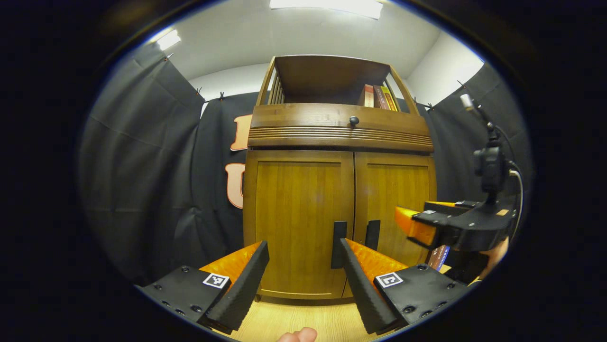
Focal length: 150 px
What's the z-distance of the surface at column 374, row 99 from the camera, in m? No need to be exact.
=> 0.57
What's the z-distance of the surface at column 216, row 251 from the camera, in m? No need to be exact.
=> 0.84
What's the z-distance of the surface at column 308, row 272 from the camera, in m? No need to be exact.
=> 0.33
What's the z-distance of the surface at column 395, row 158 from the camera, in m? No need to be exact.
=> 0.36
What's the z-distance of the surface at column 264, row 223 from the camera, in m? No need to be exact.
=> 0.35
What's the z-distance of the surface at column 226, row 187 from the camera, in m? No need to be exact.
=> 0.93
